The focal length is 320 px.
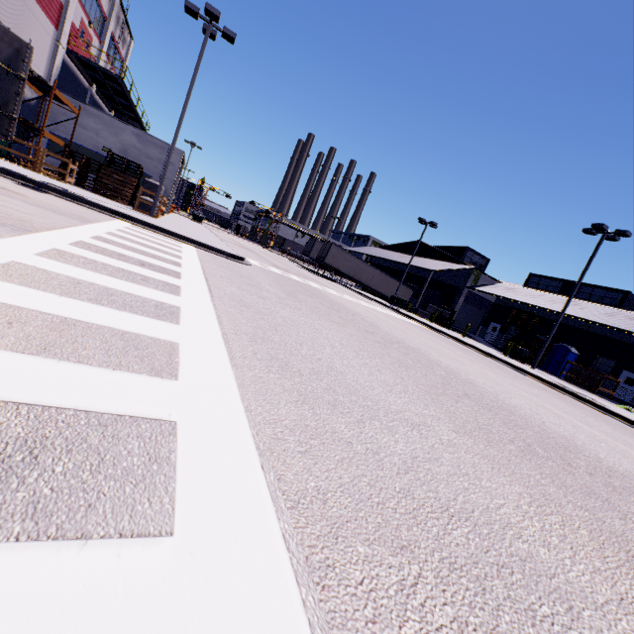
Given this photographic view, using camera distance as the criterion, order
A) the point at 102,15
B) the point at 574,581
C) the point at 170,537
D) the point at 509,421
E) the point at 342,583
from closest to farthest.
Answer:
the point at 170,537 < the point at 342,583 < the point at 574,581 < the point at 509,421 < the point at 102,15

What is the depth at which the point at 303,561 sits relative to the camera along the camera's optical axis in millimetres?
1487

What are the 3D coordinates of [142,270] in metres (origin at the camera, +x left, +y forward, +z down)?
(3.16, 5.73, -0.83)

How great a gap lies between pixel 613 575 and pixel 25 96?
28202mm

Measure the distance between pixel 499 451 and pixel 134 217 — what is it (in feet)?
46.6

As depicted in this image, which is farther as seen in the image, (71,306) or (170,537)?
(71,306)

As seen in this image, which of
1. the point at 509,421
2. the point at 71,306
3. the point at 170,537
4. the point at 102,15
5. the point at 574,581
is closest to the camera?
the point at 170,537

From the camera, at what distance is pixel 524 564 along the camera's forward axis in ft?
6.88

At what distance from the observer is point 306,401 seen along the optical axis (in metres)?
3.17

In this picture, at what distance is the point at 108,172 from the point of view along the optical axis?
20.1 m

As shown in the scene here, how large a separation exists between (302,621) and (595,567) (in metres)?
2.54

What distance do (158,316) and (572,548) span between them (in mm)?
4538

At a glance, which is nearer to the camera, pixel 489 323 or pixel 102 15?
pixel 102 15

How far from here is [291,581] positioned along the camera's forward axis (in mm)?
1371

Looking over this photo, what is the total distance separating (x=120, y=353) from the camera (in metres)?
2.65

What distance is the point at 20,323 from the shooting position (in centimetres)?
248

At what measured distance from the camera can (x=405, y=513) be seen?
2.11m

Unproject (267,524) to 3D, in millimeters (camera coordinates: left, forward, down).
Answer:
(248, 1604, 1050)

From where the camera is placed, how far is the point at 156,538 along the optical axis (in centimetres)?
132

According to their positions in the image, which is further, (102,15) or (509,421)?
(102,15)

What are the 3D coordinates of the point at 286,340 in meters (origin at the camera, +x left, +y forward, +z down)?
(0.48, 5.08, 0.37)

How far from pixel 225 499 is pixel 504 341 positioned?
136 ft

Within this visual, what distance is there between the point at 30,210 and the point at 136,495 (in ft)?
27.7
